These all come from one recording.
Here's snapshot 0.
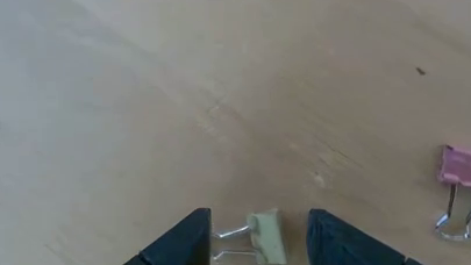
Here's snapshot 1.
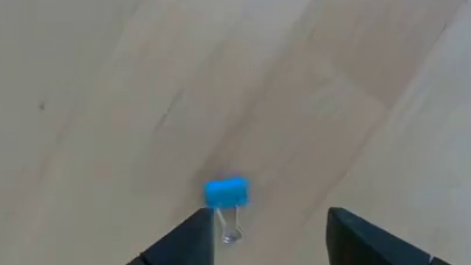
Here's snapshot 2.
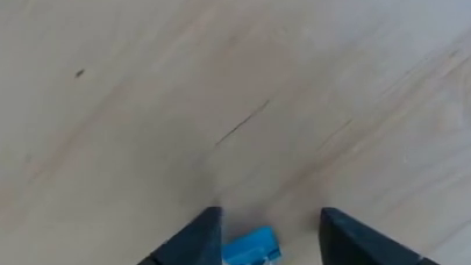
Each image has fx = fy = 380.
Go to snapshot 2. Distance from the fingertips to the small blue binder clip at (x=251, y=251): 15 mm.
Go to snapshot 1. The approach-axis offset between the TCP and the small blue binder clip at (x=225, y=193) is 30 mm.
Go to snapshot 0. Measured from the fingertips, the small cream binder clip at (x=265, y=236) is 3 mm away.
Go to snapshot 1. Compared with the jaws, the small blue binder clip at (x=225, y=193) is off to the left.
